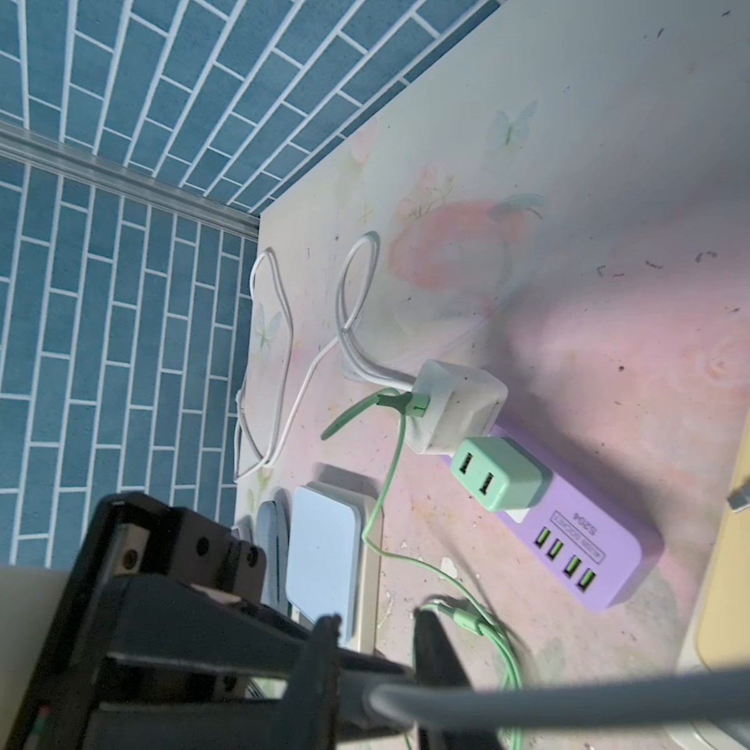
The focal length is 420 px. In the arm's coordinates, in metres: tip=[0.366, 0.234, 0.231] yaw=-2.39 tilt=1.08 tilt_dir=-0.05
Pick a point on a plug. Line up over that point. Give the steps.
Plug: at (495, 470)
Where the gripper would land: (694, 551)
Gap right in the picture ≈ -0.066 m
Gap up in the picture ≈ 0.039 m
Picture right, in the arm's axes = (cos(yaw), sin(yaw)) = (cos(-2.39), sin(-2.39)) = (-0.731, -0.683)
Picture up, in the arm's axes = (-sin(yaw), cos(yaw)) = (0.683, -0.731)
Move = gap right · picture right + gap up · picture up = -0.066 · (-0.731, -0.683) + 0.039 · (0.683, -0.731) = (0.075, 0.017) m
New position = tip + move = (0.366, 0.234) + (0.075, 0.017) = (0.441, 0.251) m
Distance to move = √(0.075² + 0.017²) = 0.077 m
Lined up already (within 0.02 m)? 0.077 ≥ 0.02, so no
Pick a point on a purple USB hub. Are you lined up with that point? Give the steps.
Purple USB hub: at (617, 548)
Where the gripper would land: (694, 551)
Gap right in the picture ≈ -0.027 m
Gap up in the picture ≈ 0.001 m
Picture right, in the arm's axes = (cos(yaw), sin(yaw)) = (cos(-2.39), sin(-2.39)) = (-0.731, -0.683)
Picture up, in the arm's axes = (-sin(yaw), cos(yaw)) = (0.683, -0.731)
Move = gap right · picture right + gap up · picture up = -0.027 · (-0.731, -0.683) + 0.001 · (0.683, -0.731) = (0.020, 0.018) m
New position = tip + move = (0.366, 0.234) + (0.020, 0.018) = (0.386, 0.252) m
Distance to move = √(0.020² + 0.018²) = 0.027 m
Lined up (within 0.02 m)? 0.027 ≥ 0.02, so no
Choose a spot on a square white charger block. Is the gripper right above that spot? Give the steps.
Square white charger block: at (333, 569)
Where the gripper would land: (694, 551)
Gap right in the picture ≈ -0.298 m
Gap up in the picture ≈ -0.045 m
Picture right, in the arm's axes = (cos(yaw), sin(yaw)) = (cos(-2.39), sin(-2.39)) = (-0.731, -0.683)
Picture up, in the arm's axes = (-sin(yaw), cos(yaw)) = (0.683, -0.731)
Move = gap right · picture right + gap up · picture up = -0.298 · (-0.731, -0.683) + (-0.045) · (0.683, -0.731) = (0.187, 0.236) m
New position = tip + move = (0.366, 0.234) + (0.187, 0.236) = (0.553, 0.470) m
Distance to move = √(0.187² + 0.236²) = 0.301 m
Lined up (within 0.02 m)? 0.301 ≥ 0.02, so no
